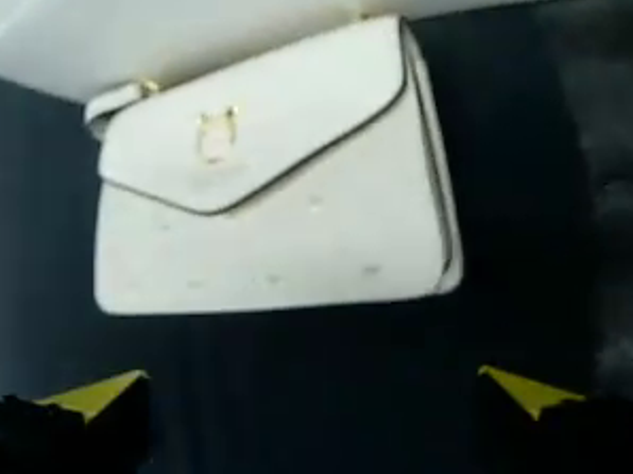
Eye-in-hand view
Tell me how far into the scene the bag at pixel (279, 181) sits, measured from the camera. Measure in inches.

7.8

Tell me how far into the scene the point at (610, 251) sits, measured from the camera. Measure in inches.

7.4

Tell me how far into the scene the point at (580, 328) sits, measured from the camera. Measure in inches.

7.6

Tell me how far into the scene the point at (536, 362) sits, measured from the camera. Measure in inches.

7.9

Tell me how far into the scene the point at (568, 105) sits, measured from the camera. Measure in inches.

7.8

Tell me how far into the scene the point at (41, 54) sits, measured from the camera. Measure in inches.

9.3

